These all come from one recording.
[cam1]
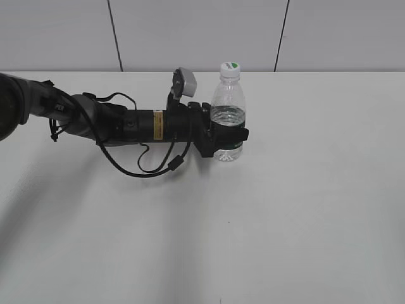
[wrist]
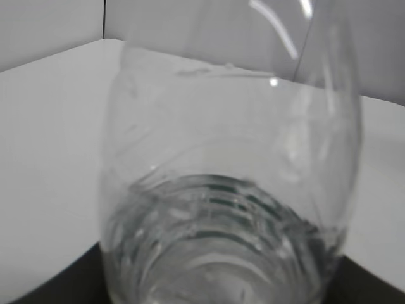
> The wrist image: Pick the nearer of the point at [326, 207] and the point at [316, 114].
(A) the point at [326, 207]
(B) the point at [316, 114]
(A)
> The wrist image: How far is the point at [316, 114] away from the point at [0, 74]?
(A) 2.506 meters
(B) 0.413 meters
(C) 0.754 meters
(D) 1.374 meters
(B)
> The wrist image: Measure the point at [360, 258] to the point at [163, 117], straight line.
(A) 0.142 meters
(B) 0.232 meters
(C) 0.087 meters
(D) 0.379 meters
(B)
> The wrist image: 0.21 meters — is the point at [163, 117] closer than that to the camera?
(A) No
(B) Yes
(A)
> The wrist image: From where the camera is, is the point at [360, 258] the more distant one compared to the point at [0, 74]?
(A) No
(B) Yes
(A)
